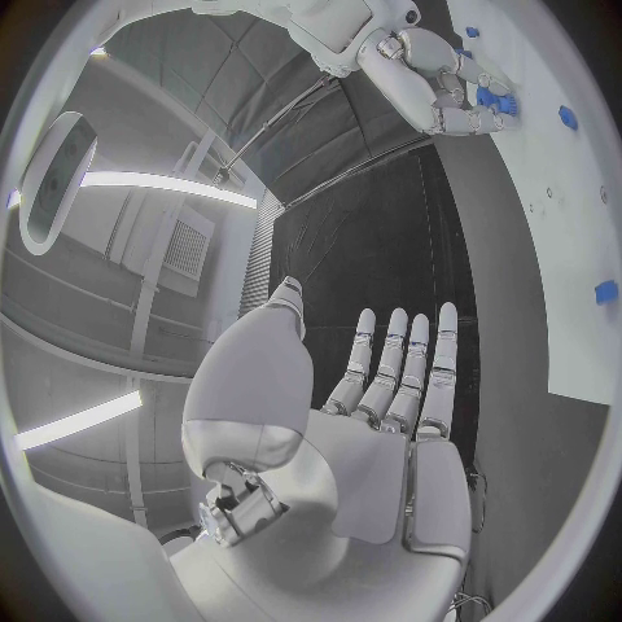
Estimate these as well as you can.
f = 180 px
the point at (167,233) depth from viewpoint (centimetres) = 142.1
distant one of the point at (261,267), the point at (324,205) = point at (261,267)
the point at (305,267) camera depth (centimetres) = 118.3
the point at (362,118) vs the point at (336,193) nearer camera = point at (362,118)
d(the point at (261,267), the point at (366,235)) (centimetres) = 119.5
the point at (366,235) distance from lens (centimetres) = 88.4
